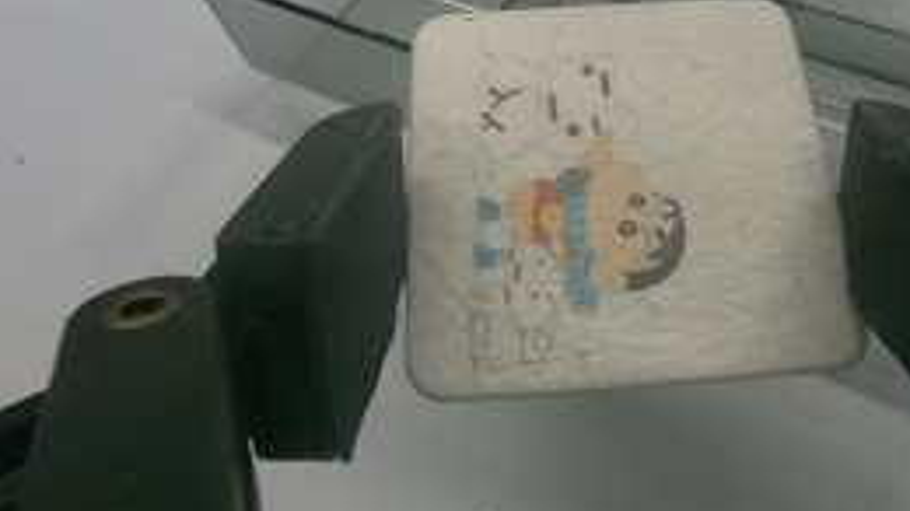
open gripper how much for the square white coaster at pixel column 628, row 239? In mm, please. Best guess: 51 mm.
